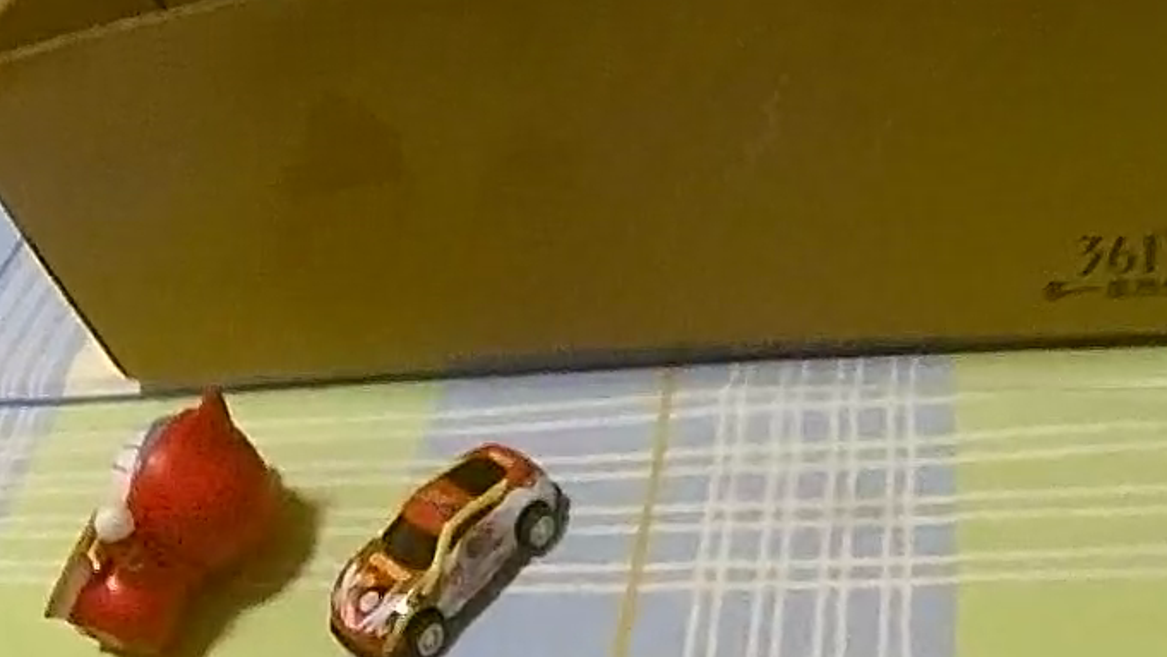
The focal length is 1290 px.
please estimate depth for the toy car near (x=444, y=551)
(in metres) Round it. Depth: 0.30 metres.
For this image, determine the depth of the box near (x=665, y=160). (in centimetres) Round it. Its depth is about 29 centimetres.
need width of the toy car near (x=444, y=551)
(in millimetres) About 31 millimetres, judging by the image.
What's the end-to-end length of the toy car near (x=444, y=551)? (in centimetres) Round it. Looks like 7 centimetres.
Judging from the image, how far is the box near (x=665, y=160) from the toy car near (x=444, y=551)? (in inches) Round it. I'd say 4 inches.
